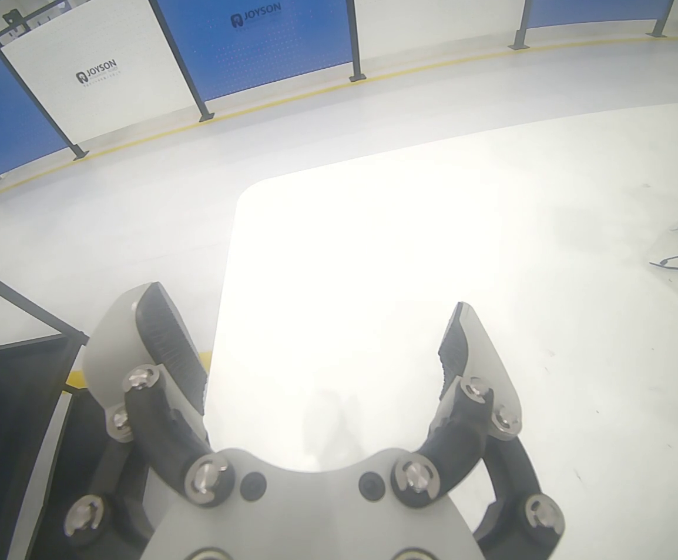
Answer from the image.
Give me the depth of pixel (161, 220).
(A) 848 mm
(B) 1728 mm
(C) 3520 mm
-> B
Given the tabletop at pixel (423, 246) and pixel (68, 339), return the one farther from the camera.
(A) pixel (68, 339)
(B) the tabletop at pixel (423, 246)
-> A
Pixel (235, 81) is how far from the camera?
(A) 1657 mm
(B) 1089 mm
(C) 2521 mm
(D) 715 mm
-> C
